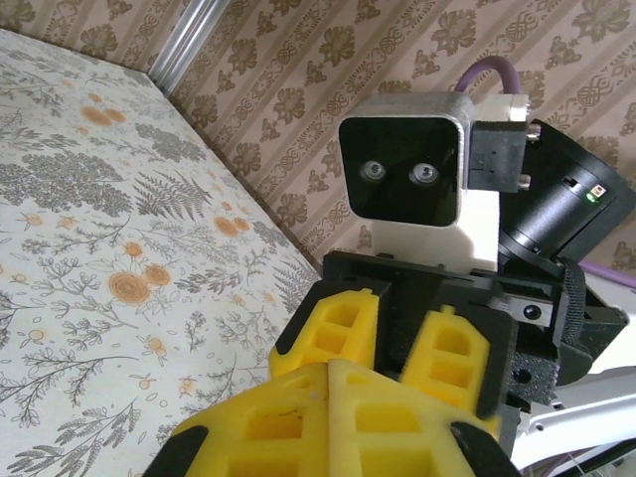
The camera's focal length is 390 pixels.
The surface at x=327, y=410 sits 6.8 centimetres from the camera.
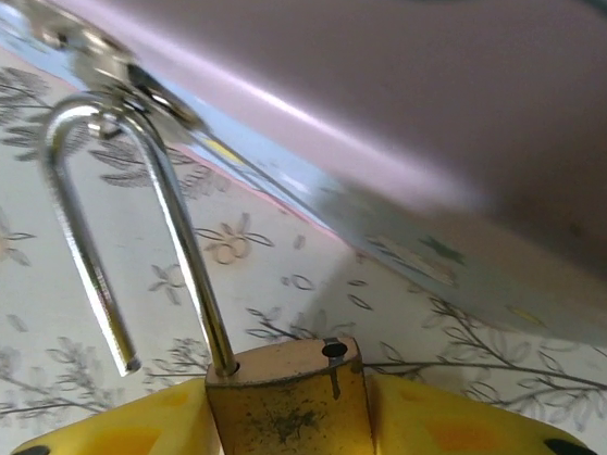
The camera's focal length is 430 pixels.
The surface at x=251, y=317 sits 10.0 centimetres from the camera.
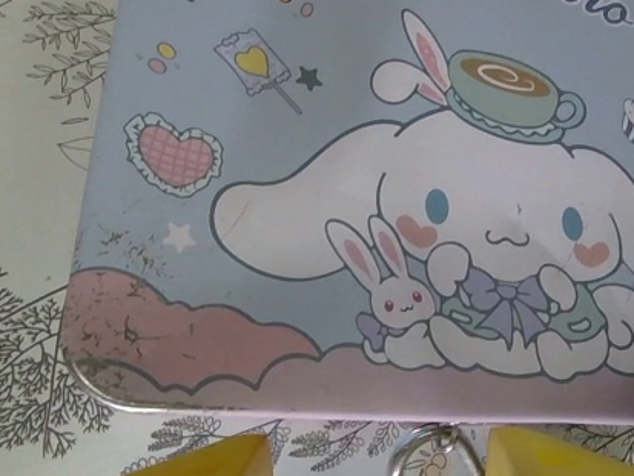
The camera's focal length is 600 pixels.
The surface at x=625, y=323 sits 13.2 centimetres from the camera.
